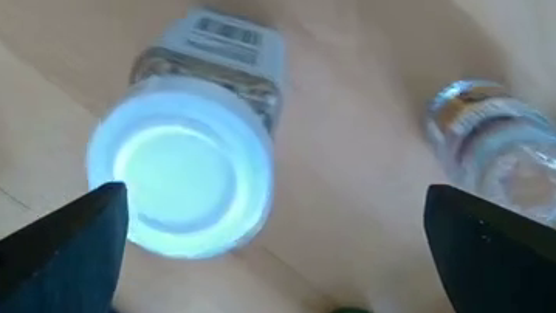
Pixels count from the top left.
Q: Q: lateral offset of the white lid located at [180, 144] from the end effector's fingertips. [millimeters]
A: 23 mm left
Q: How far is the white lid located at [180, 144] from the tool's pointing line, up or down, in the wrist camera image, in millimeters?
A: 10 mm up
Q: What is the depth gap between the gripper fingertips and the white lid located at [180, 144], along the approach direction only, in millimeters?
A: 11 mm
